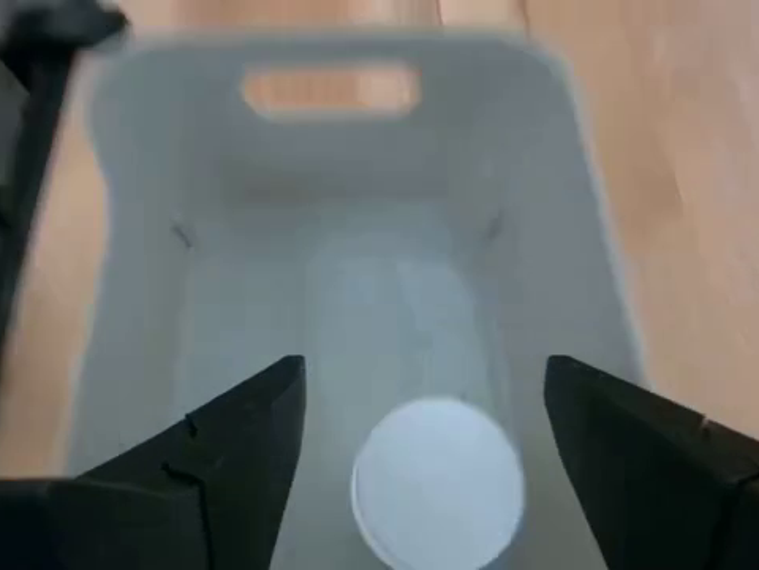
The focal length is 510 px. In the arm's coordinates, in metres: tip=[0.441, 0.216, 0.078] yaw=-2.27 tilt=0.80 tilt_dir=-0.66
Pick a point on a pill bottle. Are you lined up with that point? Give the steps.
Pill bottle: pixel (437, 477)
Spot straight below the gripper: (422, 381)
Gap right in the image ≈ 0.003 m
Gap up in the image ≈ -0.020 m
Image right, in the arm's axes = (cos(yaw), sin(yaw)) = (cos(-2.27), sin(-2.27)) = (-0.644, -0.765)
Image up, in the arm's axes = (-sin(yaw), cos(yaw)) = (0.765, -0.644)
Move = gap right × image right + gap up × image up = 0.003 × (-0.644, -0.765) + (-0.020) × (0.765, -0.644) = (-0.017, 0.011) m
New position = tip + move = (0.441, 0.216) + (-0.017, 0.011) = (0.424, 0.227) m
Distance to move = √((-0.017)² + 0.011²) = 0.02025 m
Lined up (within 0.02 m)? 0.02025 ≥ 0.02, so no
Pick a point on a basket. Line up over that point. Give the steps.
Basket: pixel (132, 271)
Spot straight below the gripper: (422, 381)
Gap right in the image ≈ -0.091 m
Gap up in the image ≈ 0.046 m
Image right, in the arm's axes = (cos(yaw), sin(yaw)) = (cos(-2.27), sin(-2.27)) = (-0.644, -0.765)
Image up, in the arm's axes = (-sin(yaw), cos(yaw)) = (0.765, -0.644)
Move = gap right × image right + gap up × image up = -0.091 × (-0.644, -0.765) + 0.046 × (0.765, -0.644) = (0.094, 0.040) m
New position = tip + move = (0.441, 0.216) + (0.094, 0.040) = (0.535, 0.256) m
Distance to move = √(0.094² + 0.040²) = 0.102 m
Lined up to begin with (within 0.02 m)? 0.102 ≥ 0.02, so no
